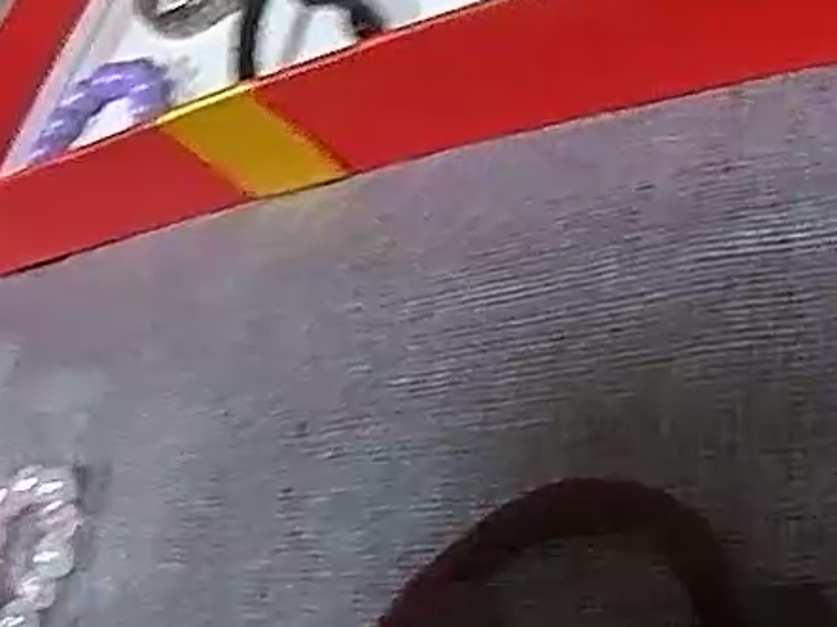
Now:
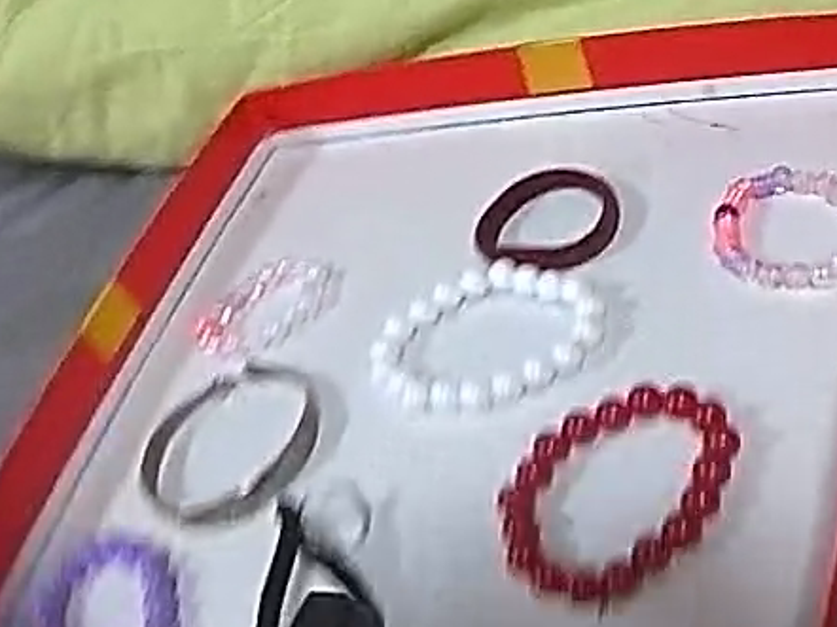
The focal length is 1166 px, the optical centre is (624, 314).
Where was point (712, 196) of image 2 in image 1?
out of view
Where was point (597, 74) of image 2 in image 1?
out of view
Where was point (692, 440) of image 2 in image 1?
out of view
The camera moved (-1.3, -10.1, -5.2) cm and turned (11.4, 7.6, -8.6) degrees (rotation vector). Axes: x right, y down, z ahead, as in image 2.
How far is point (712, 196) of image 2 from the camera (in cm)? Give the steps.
Match in image 1: out of view, so can't triangulate
Estimated depth ≈ 37.5 cm
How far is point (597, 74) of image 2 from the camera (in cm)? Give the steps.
Match in image 1: out of view, so can't triangulate
Estimated depth ≈ 42.8 cm
